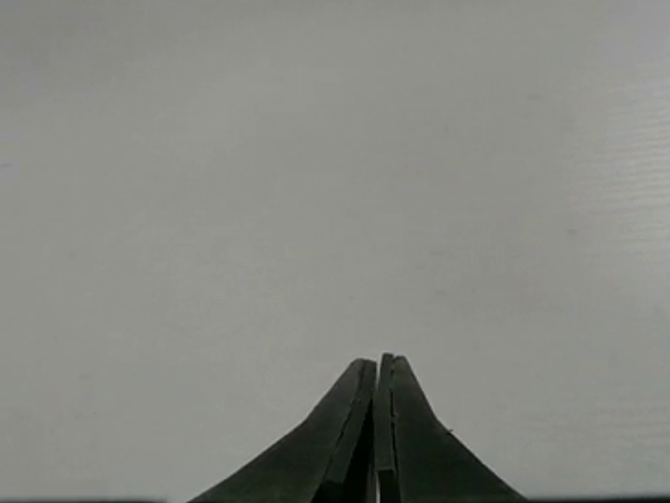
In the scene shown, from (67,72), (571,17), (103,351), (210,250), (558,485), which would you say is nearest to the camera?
(558,485)

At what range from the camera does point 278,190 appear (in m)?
0.352

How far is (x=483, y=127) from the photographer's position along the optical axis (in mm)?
305

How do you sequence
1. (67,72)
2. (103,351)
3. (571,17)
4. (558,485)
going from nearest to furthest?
(558,485)
(571,17)
(103,351)
(67,72)

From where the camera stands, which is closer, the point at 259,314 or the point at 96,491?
the point at 259,314

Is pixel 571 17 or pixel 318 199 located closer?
pixel 571 17

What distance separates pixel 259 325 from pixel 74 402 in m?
0.124

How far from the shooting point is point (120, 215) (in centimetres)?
39.9

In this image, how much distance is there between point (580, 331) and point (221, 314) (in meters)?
0.172

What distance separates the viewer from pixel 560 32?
0.965 feet

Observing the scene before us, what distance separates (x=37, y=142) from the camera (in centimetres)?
43.8

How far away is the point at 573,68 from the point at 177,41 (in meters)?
0.212

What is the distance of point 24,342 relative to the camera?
42.2 cm

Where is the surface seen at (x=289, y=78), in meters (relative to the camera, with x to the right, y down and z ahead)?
(-0.021, -0.083, 0.357)

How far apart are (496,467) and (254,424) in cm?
11.7

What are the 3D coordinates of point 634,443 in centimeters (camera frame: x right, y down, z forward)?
(11.2, 7.2, 25.9)

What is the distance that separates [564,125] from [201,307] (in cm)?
19.3

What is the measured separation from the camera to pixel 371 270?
1.055ft

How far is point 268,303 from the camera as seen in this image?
1.134 feet

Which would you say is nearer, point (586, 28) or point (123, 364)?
point (586, 28)

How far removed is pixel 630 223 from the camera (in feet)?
0.886

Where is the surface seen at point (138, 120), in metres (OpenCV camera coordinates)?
(-0.104, -0.070, 0.402)

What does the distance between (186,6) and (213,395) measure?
8.03 inches
